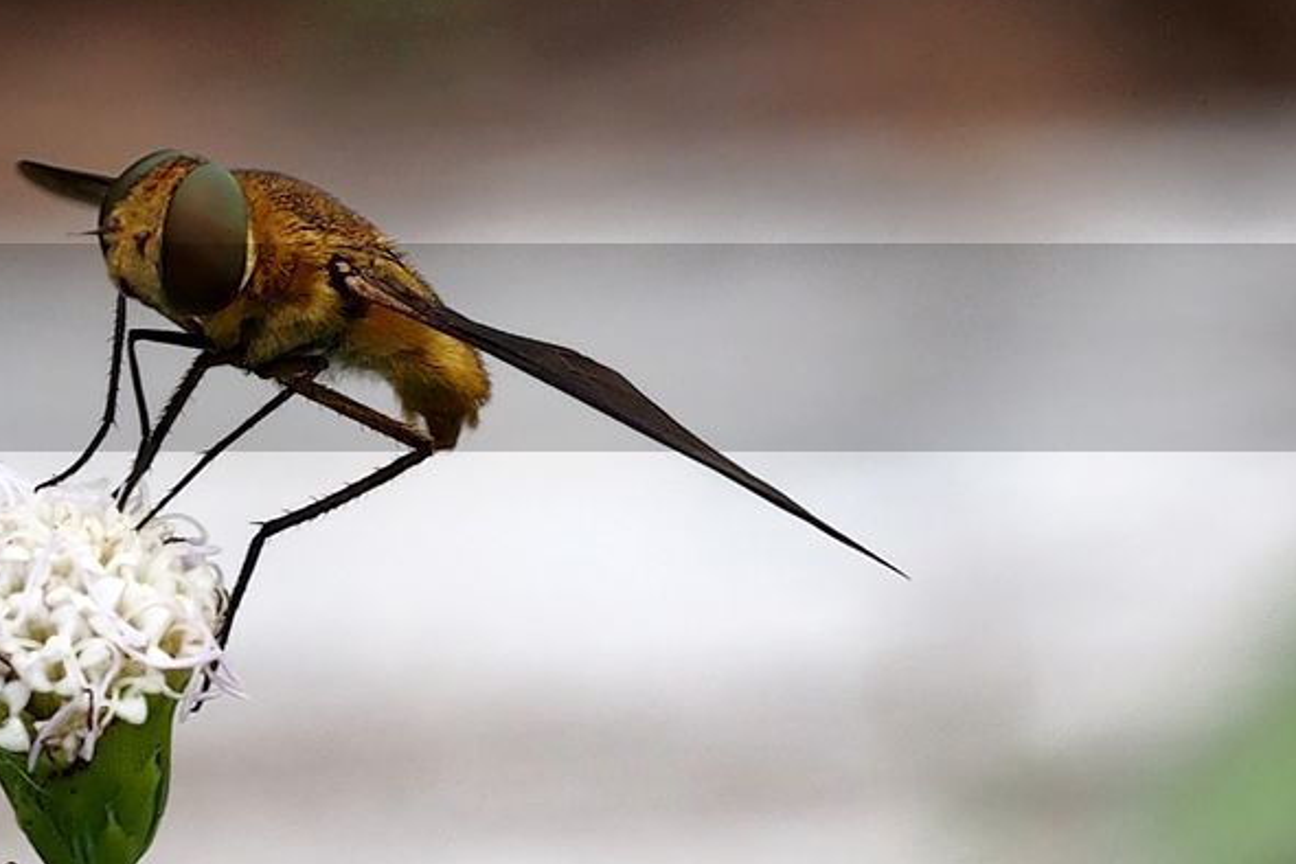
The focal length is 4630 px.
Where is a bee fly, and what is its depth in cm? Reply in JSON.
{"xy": [319, 321], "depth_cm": 9.5}
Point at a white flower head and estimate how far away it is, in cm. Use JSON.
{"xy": [62, 621], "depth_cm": 8.3}
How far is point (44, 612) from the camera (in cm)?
8.4
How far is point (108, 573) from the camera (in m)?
0.084
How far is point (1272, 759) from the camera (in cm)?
14.1
